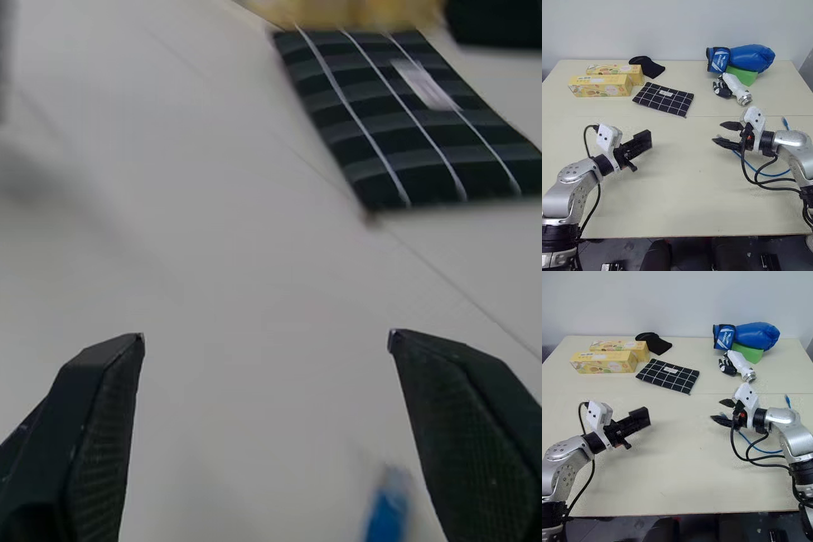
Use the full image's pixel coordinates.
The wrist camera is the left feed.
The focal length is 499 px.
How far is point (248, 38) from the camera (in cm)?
43.9
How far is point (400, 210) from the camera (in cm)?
28.4
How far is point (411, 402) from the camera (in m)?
0.094
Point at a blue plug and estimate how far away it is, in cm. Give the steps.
Position in the image: (384, 535)
Edge pixels: (365, 532), (401, 541)
Size in pixels = √((401 - 365)² + (541 - 532)²) = 37 px
Actual size ≈ 1.2 cm
Depth = focal length · actual size / size in pixels = 499 · 1.2 / 37 = 16.2 cm
